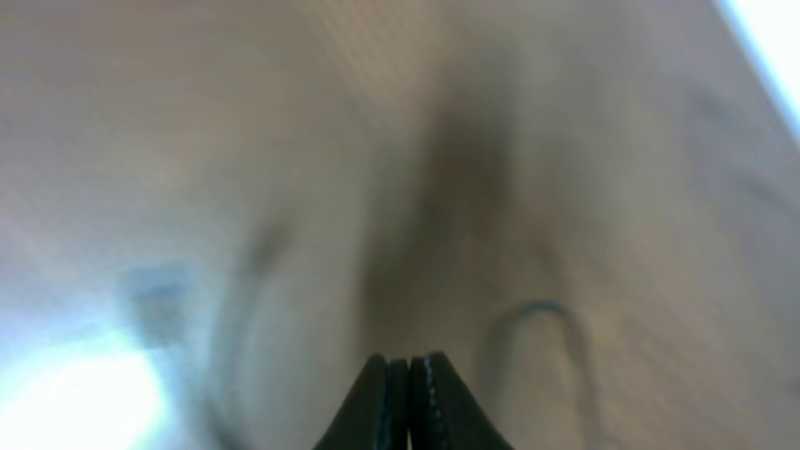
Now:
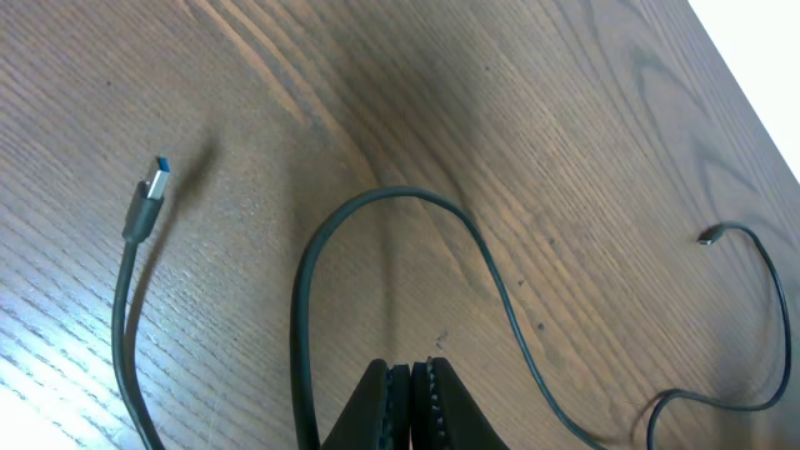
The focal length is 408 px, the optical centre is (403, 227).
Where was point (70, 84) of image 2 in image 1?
[242, 138]
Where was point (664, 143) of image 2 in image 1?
[753, 268]
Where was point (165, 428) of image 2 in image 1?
out of view
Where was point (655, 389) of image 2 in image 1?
out of view
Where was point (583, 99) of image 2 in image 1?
[672, 213]
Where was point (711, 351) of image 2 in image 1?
out of view
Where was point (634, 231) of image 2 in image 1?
[713, 354]
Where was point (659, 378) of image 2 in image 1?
out of view
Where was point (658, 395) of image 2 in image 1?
out of view
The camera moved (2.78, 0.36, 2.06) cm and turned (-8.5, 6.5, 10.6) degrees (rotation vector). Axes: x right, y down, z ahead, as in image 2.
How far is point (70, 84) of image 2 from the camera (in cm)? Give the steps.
In image 1: (242, 138)
Lens distortion: small
With the camera's turn undone = (242, 138) rotated by (8.5, -6.5, -10.6) degrees = (157, 105)
Shift in x = 157 - 70 = 87 px
Pixels from centre = 157 - 403 = -246 px
Depth = (focal length · move right - pixels from centre · move ahead) / shift = (408 · 2.78 - (-246) · 2.06) / 87 = (1134.24 - (-506.76)) / 87 = 1641 / 87 = 18.9 cm
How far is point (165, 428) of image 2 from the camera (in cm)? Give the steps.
In image 1: out of view, so can't triangulate
Estimated depth ≈ 19.1 cm
